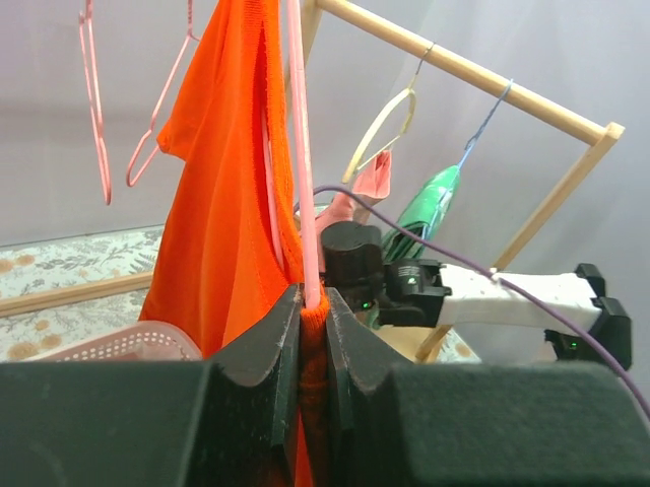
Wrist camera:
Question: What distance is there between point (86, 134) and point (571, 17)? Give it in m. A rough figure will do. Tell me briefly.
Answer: Roughly 0.94 metres in a straight line.

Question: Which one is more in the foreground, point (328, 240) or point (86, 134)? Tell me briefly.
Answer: Point (328, 240) is in front.

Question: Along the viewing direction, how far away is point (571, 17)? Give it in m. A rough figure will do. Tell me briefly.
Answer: It's roughly 0.75 metres from the lens.

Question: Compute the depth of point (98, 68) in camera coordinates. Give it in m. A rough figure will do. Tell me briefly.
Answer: About 0.68 metres from the camera.

